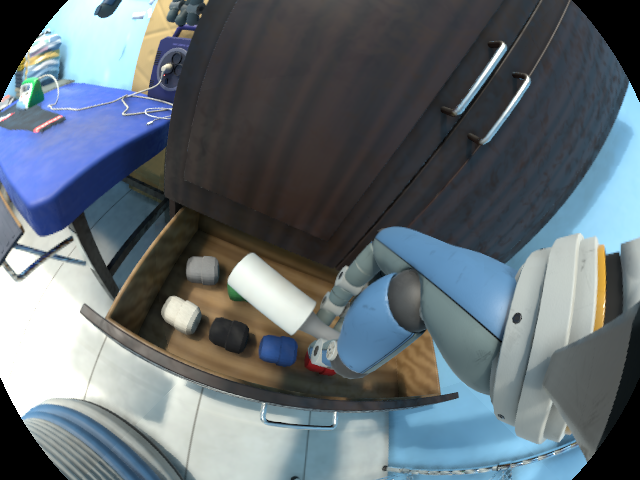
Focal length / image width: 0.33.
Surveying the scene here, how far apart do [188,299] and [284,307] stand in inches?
13.53

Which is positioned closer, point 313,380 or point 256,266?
point 256,266

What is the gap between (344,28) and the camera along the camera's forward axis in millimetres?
153

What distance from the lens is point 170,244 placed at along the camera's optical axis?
15.23 inches

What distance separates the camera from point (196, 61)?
178 mm

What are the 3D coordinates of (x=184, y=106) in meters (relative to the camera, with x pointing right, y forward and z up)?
(-0.203, 0.223, 0.200)

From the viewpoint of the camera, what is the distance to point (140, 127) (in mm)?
347

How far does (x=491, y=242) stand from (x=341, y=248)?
33.2 centimetres

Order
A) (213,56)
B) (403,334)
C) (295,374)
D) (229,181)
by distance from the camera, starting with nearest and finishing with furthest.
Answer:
(403,334) → (213,56) → (229,181) → (295,374)

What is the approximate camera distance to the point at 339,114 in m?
0.232

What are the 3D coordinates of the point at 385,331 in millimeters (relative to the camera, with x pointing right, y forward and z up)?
(37, 107, -52)

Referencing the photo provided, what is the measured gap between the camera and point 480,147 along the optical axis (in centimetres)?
22.8

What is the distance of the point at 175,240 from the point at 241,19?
45.2 cm

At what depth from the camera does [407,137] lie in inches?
9.68

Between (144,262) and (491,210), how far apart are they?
0.644 m

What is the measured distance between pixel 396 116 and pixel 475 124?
0.127m

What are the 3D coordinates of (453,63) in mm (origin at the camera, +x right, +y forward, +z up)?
(169, 159, 223)

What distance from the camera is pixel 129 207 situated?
2.452 feet

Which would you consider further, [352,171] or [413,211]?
[413,211]

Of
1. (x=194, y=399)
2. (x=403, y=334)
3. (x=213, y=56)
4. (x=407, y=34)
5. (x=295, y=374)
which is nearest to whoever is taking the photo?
(x=403, y=334)

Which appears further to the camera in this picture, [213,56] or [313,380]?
[313,380]

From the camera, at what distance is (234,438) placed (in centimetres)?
42.3

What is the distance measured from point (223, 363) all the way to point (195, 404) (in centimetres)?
34.1
